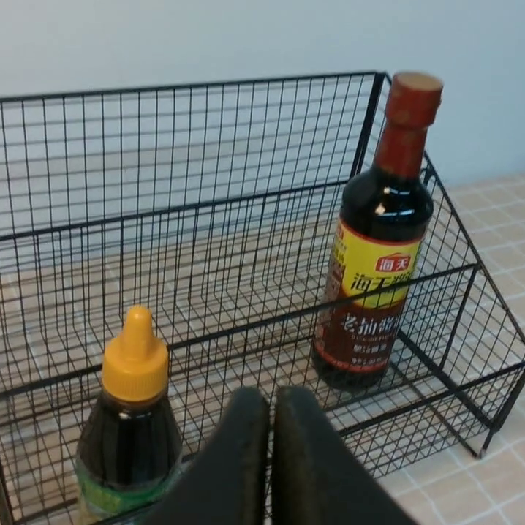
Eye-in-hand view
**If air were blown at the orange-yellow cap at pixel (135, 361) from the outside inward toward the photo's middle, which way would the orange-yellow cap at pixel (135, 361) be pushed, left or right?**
right

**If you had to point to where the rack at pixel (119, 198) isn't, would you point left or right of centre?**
right

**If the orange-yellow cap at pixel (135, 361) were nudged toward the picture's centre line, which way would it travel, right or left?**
right

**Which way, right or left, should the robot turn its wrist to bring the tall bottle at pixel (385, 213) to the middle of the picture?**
right

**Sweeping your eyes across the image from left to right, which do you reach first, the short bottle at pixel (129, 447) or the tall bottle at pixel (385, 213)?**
the short bottle

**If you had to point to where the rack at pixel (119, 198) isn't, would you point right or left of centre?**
right

